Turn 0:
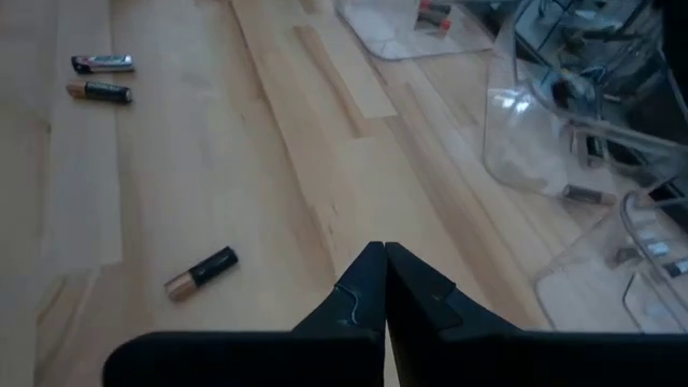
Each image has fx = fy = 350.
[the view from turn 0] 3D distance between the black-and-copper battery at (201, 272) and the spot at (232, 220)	2.0 inches
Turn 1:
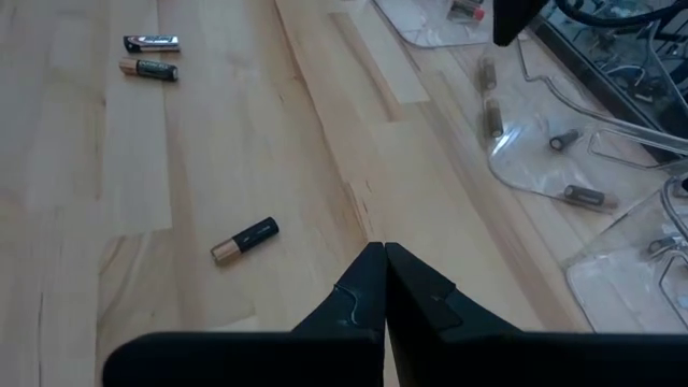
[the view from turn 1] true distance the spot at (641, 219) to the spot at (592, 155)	3.3 inches
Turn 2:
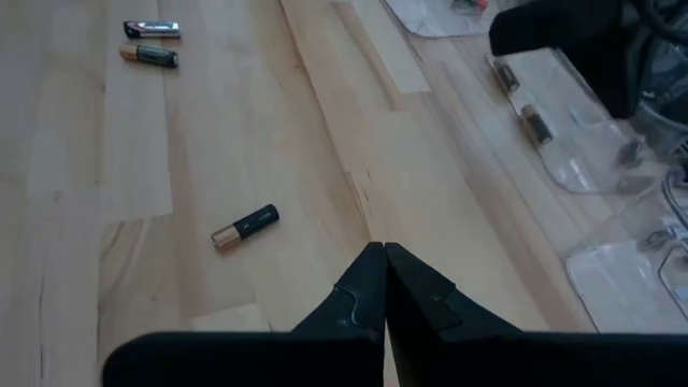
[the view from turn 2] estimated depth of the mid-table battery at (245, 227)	9.7 inches
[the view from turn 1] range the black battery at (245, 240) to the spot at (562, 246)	10.9 inches
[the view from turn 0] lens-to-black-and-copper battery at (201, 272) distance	9.2 inches
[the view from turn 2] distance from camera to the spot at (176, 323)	8.5 inches
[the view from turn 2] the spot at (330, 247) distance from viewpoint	10.4 inches
